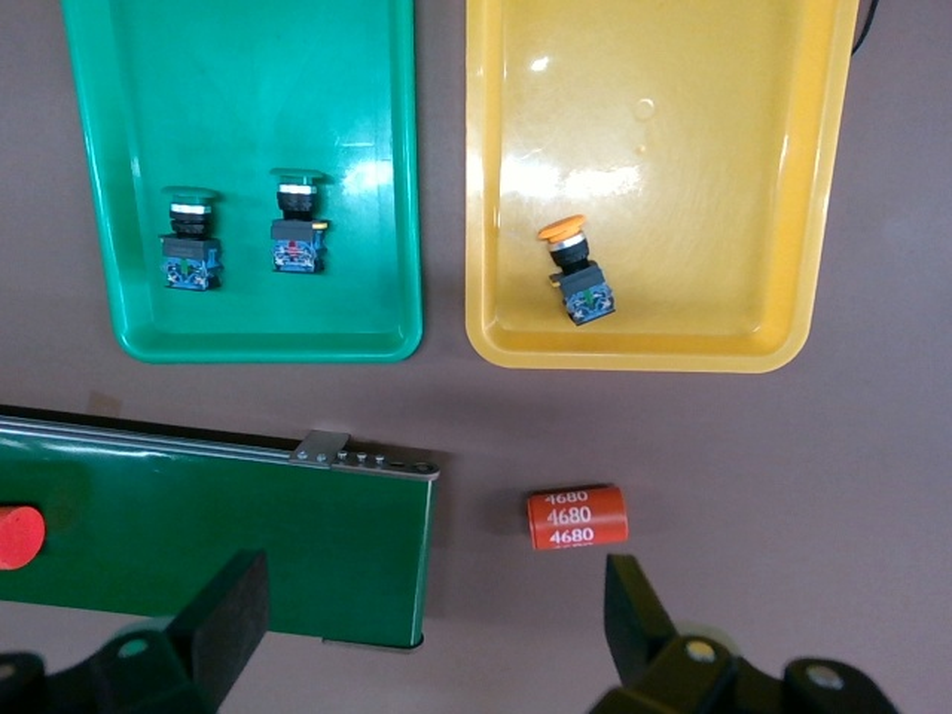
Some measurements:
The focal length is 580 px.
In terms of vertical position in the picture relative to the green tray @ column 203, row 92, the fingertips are further down.
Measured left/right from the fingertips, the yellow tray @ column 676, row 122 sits 162 mm to the right.
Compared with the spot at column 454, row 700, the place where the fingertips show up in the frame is higher.
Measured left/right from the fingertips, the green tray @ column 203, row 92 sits 201 mm to the left.
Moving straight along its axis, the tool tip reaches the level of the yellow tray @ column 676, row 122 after 293 mm.
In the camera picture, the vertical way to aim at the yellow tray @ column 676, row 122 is up.
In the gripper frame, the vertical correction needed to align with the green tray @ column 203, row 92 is 232 mm up.
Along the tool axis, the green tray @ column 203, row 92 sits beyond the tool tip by 309 mm.
